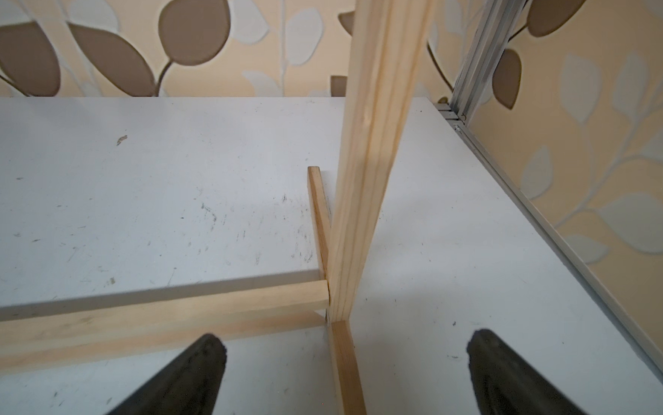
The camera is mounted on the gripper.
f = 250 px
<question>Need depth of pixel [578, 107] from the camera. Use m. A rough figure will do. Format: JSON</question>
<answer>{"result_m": 0.27}</answer>
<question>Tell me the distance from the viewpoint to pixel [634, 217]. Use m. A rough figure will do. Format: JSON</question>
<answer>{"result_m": 0.23}</answer>
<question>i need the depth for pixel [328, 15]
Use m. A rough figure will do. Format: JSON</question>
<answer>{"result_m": 0.33}</answer>
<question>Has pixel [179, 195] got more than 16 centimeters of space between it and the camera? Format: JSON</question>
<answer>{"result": true}</answer>
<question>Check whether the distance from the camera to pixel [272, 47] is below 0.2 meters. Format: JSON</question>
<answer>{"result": false}</answer>
